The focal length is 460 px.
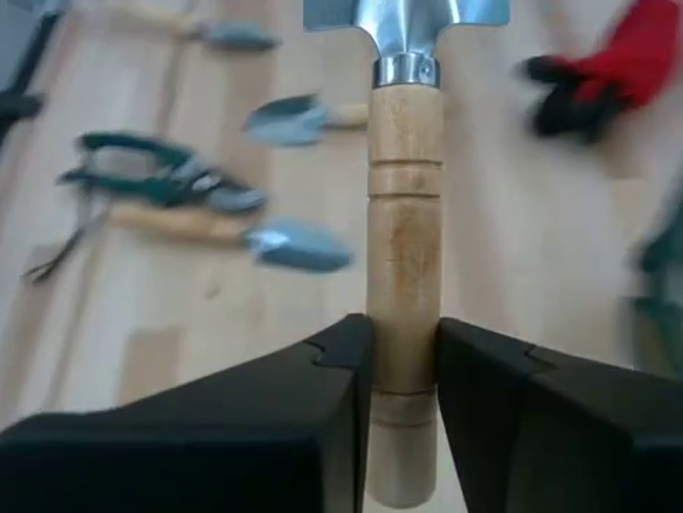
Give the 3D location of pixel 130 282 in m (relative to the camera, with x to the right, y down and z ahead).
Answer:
(-0.150, 0.019, 0.335)

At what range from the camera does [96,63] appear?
18.07 inches

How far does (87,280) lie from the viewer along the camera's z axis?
33.8 centimetres

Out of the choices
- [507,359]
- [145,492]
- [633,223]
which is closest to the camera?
[145,492]

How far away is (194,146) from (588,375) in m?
0.39

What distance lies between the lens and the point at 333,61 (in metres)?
0.44

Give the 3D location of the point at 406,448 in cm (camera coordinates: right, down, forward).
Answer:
(1.4, 4.1, 9.9)

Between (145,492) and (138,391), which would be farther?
(138,391)

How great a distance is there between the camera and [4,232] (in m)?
0.36

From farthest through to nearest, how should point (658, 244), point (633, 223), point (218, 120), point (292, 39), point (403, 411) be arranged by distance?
point (292, 39) → point (218, 120) → point (633, 223) → point (658, 244) → point (403, 411)

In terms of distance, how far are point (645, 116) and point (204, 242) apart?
0.38 metres

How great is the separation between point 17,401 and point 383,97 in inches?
12.39

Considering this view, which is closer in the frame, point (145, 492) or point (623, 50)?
point (145, 492)

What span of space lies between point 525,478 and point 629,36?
40.0 centimetres

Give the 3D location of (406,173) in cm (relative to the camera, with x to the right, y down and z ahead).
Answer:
(1.4, -1.8, 10.0)

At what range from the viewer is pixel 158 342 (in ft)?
1.02

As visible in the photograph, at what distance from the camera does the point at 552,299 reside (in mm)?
310

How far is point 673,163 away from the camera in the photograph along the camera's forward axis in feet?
1.19

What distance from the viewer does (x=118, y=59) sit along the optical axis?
0.46 m

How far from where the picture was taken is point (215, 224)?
354mm

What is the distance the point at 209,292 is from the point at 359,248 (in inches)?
4.33

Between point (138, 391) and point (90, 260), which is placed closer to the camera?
point (138, 391)

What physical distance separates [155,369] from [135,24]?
1.226 feet
